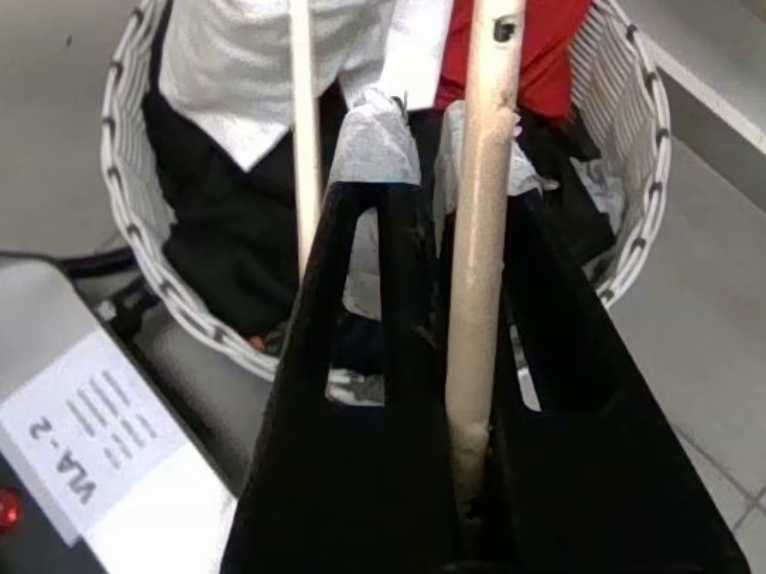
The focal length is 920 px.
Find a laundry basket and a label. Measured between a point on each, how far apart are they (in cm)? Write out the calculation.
Laundry basket: pixel (622, 99), depth ≈ 63.8 cm
Label: pixel (89, 424), depth ≈ 60.1 cm
Offset in the image plane ≈ 42.1 cm
Depth offset = 63.8 - 60.1 = 3.7 cm
Straight-line distance = sqrt(offset in the image plane^2 + depth offset^2) = sqrt(42.1^2 + 3.7^2) = 42.3 cm
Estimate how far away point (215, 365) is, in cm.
84.4
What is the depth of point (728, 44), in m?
0.832
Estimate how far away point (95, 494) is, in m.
0.586
